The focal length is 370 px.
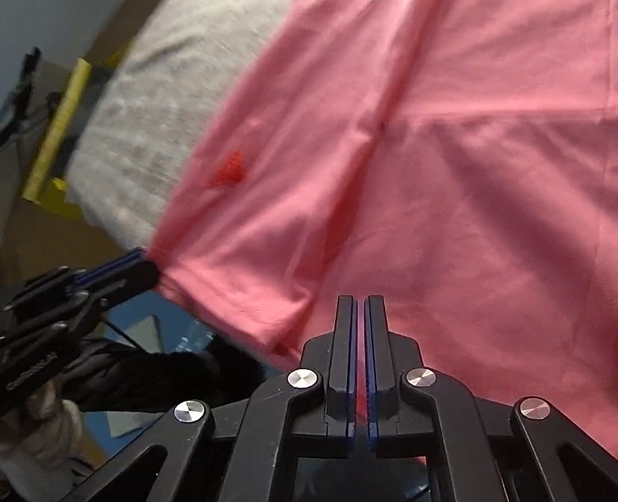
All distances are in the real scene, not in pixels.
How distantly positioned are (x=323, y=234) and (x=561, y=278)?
9.5 cm

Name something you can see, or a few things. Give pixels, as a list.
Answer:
- shirt [544,114]

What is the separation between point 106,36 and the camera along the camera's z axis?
1708 mm

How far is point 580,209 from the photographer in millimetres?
95

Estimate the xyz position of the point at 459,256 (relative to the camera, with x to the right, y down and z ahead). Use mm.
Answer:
(54, 3, 123)

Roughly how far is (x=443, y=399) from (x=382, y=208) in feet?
0.296

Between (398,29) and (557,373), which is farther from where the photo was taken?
(398,29)

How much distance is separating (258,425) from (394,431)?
0.092 ft

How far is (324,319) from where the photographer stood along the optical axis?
14.8 cm

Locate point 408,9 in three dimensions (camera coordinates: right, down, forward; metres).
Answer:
(0.047, -0.121, 0.148)

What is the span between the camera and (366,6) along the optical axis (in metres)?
0.170

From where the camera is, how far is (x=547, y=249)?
10.2 cm

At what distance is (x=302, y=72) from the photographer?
0.599 ft

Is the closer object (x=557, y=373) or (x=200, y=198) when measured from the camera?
(x=557, y=373)

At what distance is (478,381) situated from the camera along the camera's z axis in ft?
0.360

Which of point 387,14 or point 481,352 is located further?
point 387,14

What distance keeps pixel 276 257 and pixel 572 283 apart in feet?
0.399

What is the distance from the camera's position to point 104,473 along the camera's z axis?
0.053 meters
